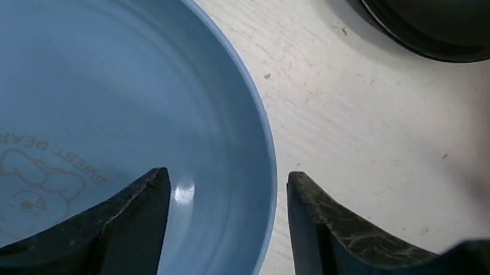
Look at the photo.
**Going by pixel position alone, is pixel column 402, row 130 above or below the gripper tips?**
above

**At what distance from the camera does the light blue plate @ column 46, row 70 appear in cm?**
15.5 centimeters

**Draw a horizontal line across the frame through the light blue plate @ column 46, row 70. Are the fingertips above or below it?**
below

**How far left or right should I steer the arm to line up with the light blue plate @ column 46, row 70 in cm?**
7.1 centimeters to the left

